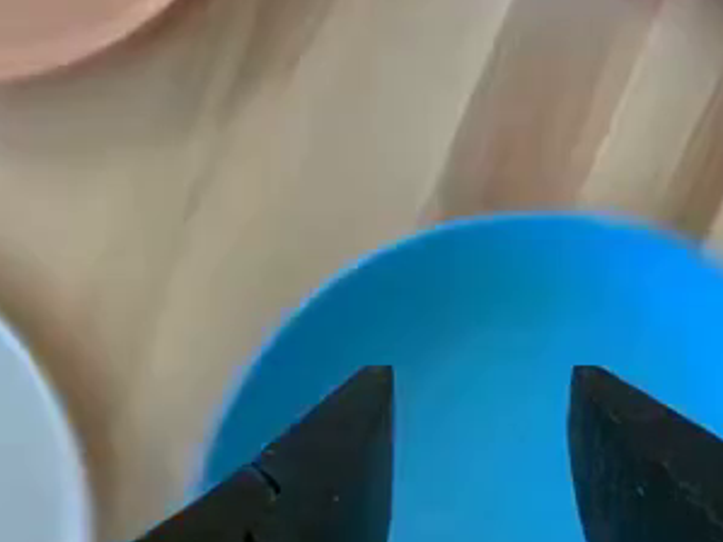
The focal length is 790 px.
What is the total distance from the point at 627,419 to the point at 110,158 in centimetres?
20.2

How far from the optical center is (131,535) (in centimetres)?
25.8

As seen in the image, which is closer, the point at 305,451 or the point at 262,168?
the point at 305,451

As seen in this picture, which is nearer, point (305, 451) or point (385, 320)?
point (305, 451)

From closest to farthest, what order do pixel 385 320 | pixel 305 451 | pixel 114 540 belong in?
pixel 305 451 < pixel 385 320 < pixel 114 540

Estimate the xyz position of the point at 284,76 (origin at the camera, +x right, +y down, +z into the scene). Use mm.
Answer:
(-23, -60, 245)

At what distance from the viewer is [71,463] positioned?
0.793ft

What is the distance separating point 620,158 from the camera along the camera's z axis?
24.4cm

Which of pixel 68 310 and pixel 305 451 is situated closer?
pixel 305 451

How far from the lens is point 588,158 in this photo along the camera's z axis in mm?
244

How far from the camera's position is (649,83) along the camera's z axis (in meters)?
0.24

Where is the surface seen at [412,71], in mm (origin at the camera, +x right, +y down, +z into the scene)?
(16, -62, 244)

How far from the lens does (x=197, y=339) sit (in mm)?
252

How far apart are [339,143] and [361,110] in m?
0.01

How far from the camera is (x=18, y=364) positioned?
0.25m

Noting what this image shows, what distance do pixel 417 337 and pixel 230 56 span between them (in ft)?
0.34

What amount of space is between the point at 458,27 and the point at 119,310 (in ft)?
0.45

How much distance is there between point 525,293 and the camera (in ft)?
0.78

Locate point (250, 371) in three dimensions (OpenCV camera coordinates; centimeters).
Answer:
(-3.0, 2.8, 21.9)

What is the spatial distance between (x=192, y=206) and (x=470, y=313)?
0.304 feet

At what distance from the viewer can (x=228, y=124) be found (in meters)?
0.25

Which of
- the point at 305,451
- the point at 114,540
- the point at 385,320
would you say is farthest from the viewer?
the point at 114,540

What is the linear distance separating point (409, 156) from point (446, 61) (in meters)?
0.03
